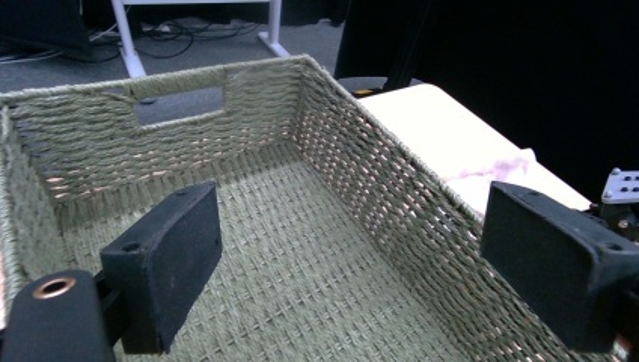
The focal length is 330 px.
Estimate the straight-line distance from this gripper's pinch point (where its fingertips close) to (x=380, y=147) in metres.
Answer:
0.181

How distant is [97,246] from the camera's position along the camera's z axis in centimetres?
28.2

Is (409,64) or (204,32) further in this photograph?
(204,32)

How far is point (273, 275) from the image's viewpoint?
0.966 ft

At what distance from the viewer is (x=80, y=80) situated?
1.395 meters

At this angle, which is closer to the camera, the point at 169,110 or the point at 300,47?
the point at 169,110

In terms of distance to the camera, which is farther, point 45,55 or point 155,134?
point 45,55

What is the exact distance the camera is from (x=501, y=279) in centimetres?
22.3

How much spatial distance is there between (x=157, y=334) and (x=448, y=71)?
1.622m

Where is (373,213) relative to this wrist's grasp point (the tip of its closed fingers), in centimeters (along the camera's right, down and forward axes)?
(4.2, 2.4, 20.6)

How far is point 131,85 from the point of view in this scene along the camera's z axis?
26.0cm

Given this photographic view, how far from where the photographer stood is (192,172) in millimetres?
354

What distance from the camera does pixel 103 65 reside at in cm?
148.9

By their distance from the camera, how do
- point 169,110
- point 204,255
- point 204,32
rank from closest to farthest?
point 204,255, point 169,110, point 204,32

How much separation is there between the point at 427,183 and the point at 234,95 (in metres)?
0.201

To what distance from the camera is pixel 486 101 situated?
137.1 cm

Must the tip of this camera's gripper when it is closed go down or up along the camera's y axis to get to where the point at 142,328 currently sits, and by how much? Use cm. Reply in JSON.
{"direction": "down", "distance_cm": 2.3}

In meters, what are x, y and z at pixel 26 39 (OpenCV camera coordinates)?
(-1.209, -0.582, 1.341)

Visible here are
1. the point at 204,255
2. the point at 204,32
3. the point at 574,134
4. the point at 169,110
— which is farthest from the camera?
the point at 204,32

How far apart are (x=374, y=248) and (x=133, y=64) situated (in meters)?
1.576

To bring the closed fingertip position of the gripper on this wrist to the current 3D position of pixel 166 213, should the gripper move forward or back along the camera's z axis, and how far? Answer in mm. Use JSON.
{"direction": "back", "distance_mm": 37}

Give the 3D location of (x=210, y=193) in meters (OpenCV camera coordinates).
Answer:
(-0.030, 0.003, 0.090)

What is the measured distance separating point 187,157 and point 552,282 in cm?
33.7

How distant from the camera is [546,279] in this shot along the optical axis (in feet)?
0.242

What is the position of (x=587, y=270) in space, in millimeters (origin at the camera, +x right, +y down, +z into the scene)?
(52, 17, 64)

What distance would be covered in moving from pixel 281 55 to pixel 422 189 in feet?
5.596

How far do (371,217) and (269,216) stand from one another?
10.4 cm
